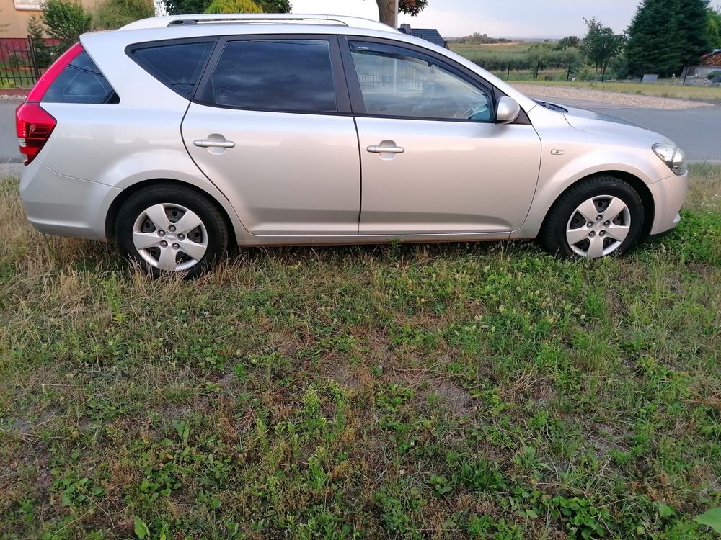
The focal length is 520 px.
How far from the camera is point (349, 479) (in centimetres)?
218

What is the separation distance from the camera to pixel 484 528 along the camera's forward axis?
197 centimetres

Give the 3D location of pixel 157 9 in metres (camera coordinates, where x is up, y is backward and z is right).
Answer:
(11.43, -22.81, -8.90)

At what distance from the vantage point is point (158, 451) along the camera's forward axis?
230cm

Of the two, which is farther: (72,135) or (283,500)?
(72,135)

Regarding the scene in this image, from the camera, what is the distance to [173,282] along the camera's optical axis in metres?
3.62

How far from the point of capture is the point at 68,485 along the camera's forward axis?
2.13 metres

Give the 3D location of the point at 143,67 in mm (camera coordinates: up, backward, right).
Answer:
(1378, -3533, -1476)

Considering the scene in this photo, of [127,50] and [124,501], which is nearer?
[124,501]

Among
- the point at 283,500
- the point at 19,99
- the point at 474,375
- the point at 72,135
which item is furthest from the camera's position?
the point at 19,99

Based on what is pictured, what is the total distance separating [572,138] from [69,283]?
3692 millimetres

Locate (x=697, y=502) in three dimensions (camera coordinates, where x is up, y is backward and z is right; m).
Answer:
(-0.93, -2.07, 1.34)

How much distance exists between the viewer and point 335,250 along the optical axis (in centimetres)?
434

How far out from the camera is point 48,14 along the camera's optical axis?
57.8 ft

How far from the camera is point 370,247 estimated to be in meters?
4.38

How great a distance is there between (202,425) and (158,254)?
1694 millimetres

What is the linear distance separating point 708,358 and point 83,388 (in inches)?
133

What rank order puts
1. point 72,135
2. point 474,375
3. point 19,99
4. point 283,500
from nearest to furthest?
1. point 283,500
2. point 474,375
3. point 72,135
4. point 19,99

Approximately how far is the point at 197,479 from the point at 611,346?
7.60 feet

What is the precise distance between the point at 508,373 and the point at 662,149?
2.43 m

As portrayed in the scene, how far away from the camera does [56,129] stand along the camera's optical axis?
3.40 m

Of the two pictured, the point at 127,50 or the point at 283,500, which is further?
the point at 127,50

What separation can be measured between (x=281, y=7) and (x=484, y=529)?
23.1m
